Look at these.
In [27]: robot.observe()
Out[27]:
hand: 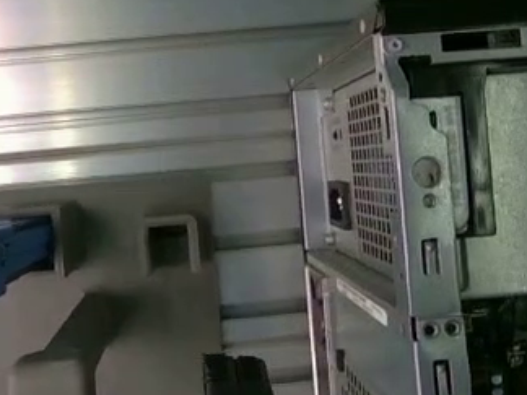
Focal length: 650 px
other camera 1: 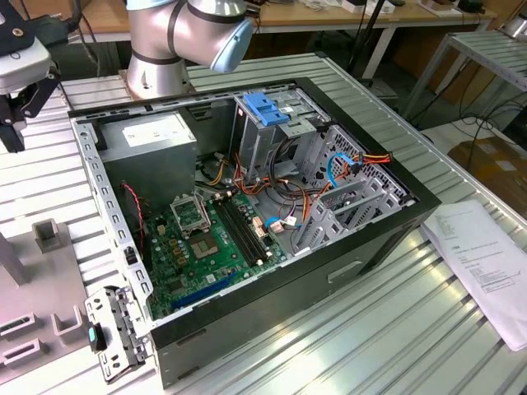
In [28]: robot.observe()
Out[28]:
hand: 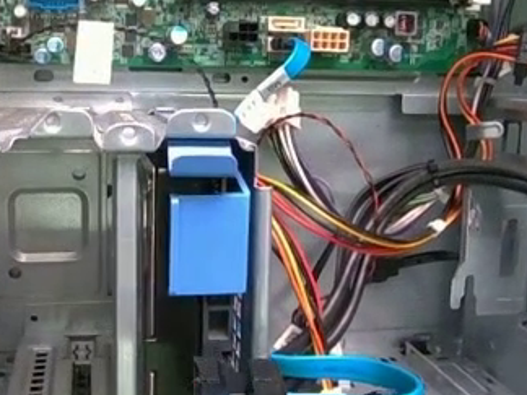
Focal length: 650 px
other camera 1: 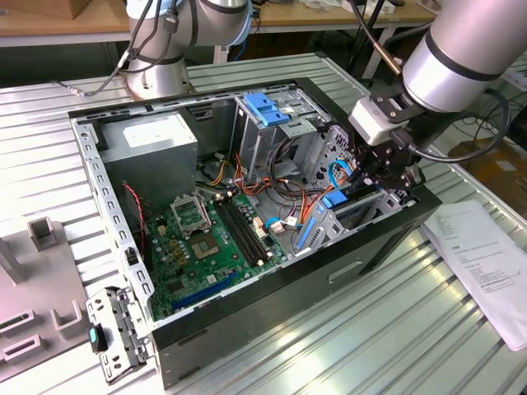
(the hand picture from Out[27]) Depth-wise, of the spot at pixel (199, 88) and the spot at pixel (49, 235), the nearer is the spot at pixel (49, 235).
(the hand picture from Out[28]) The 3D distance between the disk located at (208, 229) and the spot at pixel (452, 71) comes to 19.2 cm.
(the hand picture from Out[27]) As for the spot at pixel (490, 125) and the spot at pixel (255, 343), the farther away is the spot at pixel (255, 343).
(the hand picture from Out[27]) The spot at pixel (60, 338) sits 26.0 cm from the camera.
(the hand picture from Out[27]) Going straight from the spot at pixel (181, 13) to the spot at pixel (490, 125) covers 20.5 cm.
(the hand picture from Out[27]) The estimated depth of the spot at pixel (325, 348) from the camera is 35.0 cm.
